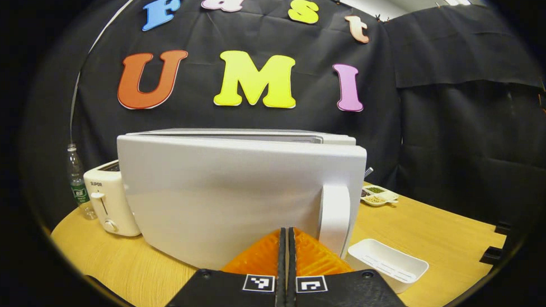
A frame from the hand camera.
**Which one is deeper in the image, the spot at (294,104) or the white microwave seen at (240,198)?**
The spot at (294,104).

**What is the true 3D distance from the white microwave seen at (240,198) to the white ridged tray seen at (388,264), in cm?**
27.7 centimeters.

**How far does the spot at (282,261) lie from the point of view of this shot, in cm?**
9.0 centimeters.

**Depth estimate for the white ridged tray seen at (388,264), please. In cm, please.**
19.5 centimeters.

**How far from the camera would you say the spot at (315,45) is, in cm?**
72.1 centimeters.

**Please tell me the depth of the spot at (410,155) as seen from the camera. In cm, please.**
81.5 centimeters.

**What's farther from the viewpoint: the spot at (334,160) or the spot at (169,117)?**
The spot at (169,117).

